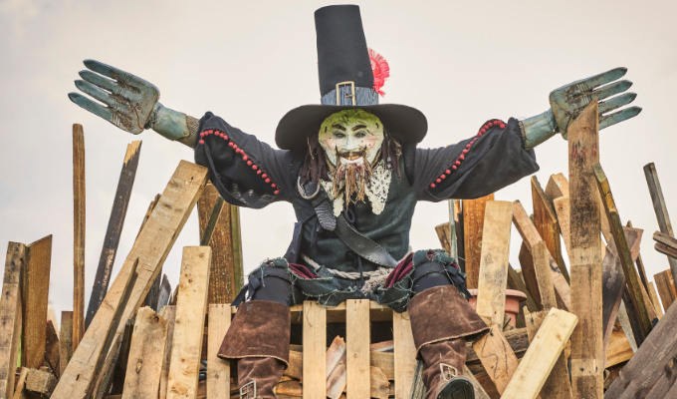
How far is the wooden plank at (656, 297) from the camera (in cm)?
621.5
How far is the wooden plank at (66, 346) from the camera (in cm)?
512.1
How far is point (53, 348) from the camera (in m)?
5.33
